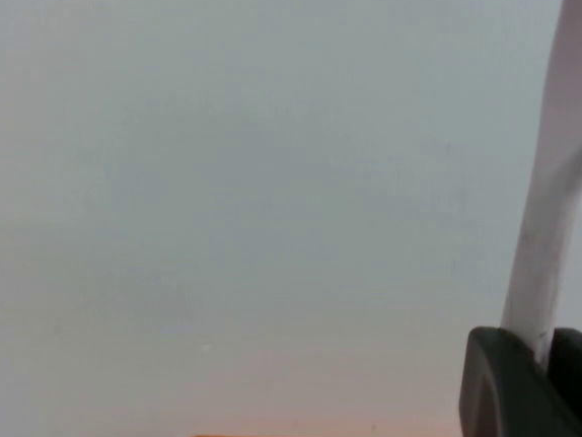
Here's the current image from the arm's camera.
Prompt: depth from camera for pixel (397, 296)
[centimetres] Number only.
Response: 32.4

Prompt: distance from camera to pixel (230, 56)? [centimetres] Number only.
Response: 26.4

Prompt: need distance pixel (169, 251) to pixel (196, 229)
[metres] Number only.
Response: 0.016

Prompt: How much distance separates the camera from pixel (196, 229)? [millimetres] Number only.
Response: 283

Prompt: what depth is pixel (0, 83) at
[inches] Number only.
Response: 9.6

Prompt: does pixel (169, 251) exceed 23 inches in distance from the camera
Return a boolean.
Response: false

